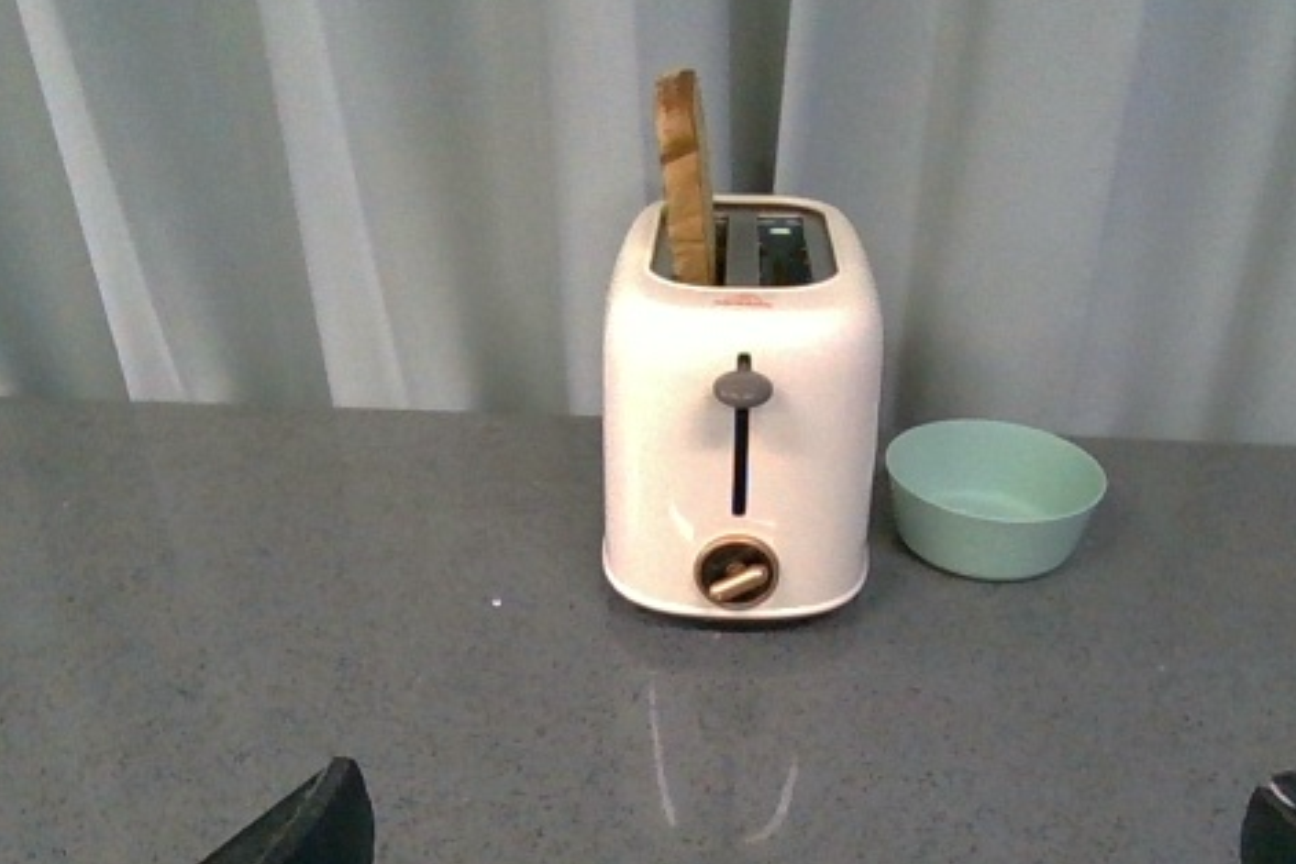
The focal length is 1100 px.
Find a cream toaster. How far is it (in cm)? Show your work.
Pixel: (741, 381)
Endpoints: (603, 408), (876, 408)
Size in pixels = 876 - 603 = 273 px
Physical size: about 12.3 cm
Distance from the camera = focal length * physical size / size in pixels = 1100 * 12.3 / 273 = 49.6 cm
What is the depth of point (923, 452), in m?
0.655
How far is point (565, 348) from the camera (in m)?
0.755
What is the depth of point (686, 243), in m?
0.524
